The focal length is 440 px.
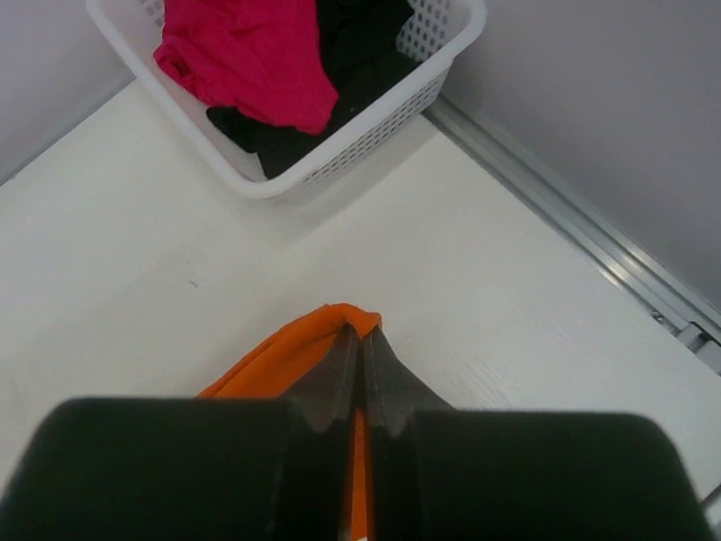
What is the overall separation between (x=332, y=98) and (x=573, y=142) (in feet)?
0.764

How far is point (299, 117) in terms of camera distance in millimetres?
438

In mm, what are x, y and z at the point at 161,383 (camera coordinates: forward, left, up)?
(420, 192, -103)

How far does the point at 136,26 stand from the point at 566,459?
581 millimetres

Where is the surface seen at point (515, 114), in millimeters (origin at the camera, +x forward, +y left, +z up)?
(427, -150, 159)

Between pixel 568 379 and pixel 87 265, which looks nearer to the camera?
pixel 568 379

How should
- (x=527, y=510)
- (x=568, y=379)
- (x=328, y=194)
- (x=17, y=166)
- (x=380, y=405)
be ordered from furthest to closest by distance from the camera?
(x=17, y=166), (x=328, y=194), (x=568, y=379), (x=380, y=405), (x=527, y=510)

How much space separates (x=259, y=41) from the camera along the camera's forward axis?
1.531ft

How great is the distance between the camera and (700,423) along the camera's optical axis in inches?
13.06

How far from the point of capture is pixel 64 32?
0.489m

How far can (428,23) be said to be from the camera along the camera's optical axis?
417mm

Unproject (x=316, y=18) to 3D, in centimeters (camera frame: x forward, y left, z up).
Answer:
(46.2, 4.8, 27.3)

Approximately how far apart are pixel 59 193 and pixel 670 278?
2.132 ft

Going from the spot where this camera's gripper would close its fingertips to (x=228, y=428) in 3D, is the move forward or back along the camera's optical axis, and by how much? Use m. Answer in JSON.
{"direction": "back", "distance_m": 0.117}

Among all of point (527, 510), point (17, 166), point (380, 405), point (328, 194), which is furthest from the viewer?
point (17, 166)

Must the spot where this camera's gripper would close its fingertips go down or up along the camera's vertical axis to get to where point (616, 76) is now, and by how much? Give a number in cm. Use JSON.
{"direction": "up", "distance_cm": 15.9}

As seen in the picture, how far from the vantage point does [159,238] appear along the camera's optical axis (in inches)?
18.47

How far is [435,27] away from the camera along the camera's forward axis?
1.344 feet

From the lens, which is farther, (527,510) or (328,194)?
(328,194)

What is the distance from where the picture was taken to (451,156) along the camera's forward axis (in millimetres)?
432

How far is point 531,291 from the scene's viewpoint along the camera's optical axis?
1.249 ft

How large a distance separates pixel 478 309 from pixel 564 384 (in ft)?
0.300

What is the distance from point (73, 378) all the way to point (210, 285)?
0.550ft

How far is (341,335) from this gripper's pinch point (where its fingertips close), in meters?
0.019

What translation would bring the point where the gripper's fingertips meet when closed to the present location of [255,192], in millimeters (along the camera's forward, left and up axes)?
(192, 81, 83)

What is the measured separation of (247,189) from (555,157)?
29.1 cm

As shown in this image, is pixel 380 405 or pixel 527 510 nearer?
pixel 527 510
